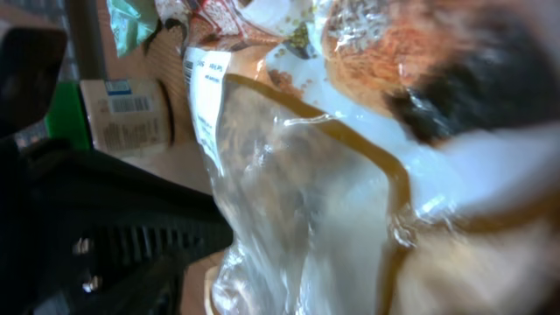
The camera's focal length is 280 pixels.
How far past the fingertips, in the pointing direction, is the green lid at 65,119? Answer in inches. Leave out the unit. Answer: 5
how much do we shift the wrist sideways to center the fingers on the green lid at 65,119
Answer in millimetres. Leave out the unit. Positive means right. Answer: -151
